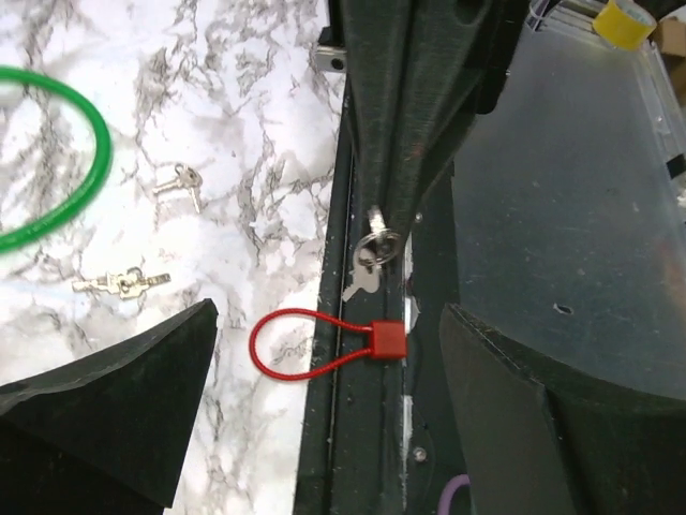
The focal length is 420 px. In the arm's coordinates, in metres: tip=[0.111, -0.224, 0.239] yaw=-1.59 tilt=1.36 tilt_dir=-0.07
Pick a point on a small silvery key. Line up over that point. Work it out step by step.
Small silvery key: at (130, 284)
Going straight down, the gripper lands at: (267, 409)
Offset right in the image ≈ -0.122 m
Offset up in the image ≈ 0.093 m
Image right, in the arm's axes = (cos(yaw), sin(yaw)) = (cos(-1.59), sin(-1.59)) = (-0.019, -1.000)
Image up, in the arm's axes = (-sin(yaw), cos(yaw)) = (1.000, -0.019)
Move = offset right × image right + offset up × image up = -0.122 × (-0.019, -1.000) + 0.093 × (1.000, -0.019) = (0.095, 0.120) m
New position = tip + move = (0.111, -0.224) + (0.095, 0.120) = (0.206, -0.104) m
Distance to move = √(0.095² + 0.120²) = 0.153 m
Lined up to begin with (within 0.02 m)? 0.153 ≥ 0.02, so no
